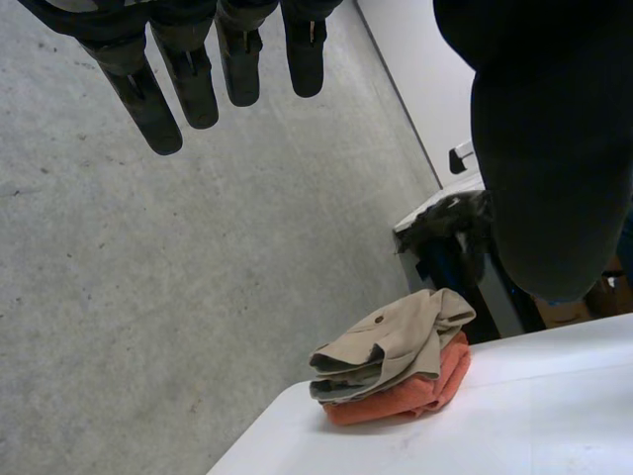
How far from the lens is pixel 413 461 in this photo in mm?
465

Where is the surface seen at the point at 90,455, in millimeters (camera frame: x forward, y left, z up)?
(563, 332, -314)

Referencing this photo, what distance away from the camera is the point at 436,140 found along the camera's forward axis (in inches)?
96.32

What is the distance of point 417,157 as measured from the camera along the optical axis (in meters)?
2.48

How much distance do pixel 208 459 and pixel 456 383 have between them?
46.4 cm

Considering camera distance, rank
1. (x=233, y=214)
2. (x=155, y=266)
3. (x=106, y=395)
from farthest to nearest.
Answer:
(x=233, y=214), (x=155, y=266), (x=106, y=395)

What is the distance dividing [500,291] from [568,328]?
1064mm

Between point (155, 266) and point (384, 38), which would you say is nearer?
point (155, 266)

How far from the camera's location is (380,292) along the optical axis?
56.89 inches

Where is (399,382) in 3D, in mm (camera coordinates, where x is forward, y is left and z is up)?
(523, -110, -191)

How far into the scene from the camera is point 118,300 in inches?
26.49

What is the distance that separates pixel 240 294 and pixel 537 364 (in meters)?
0.61

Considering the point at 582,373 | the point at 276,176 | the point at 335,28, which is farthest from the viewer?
the point at 335,28

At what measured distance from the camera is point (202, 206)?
0.90 metres

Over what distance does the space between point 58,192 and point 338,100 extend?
1358mm

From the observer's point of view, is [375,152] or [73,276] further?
[375,152]

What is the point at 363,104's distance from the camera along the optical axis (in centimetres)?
201.6

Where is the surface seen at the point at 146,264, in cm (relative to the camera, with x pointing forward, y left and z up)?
(74.1, 32.7, -4.6)

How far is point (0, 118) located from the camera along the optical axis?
2.051ft

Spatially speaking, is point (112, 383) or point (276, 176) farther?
point (276, 176)

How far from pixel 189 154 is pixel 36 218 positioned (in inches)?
15.05

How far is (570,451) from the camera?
379 mm

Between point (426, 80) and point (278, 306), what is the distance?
1.96 m
